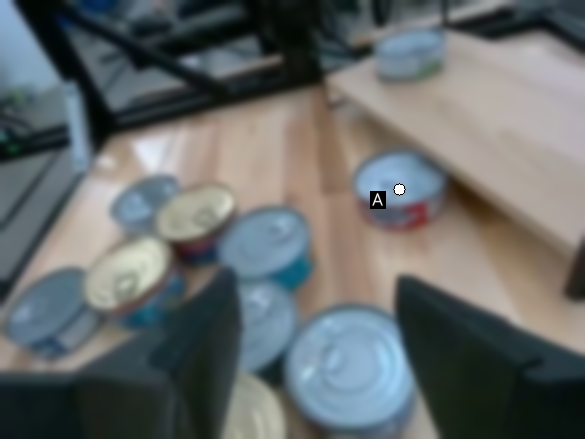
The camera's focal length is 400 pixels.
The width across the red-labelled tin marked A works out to 8.0cm.
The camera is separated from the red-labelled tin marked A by 36.3cm.
